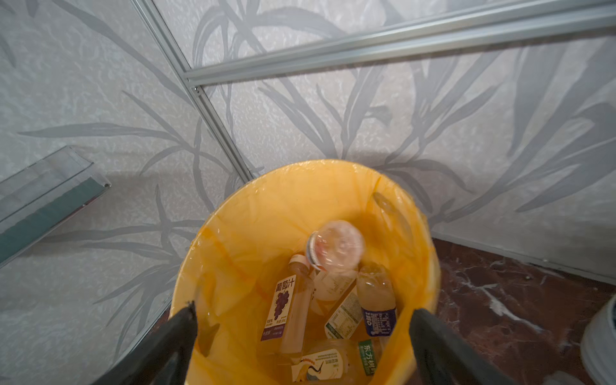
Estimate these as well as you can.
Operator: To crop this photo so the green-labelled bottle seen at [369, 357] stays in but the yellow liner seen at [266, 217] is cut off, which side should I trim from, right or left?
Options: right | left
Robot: left
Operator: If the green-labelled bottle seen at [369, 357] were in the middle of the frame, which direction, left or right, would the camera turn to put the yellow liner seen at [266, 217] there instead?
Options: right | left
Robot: left
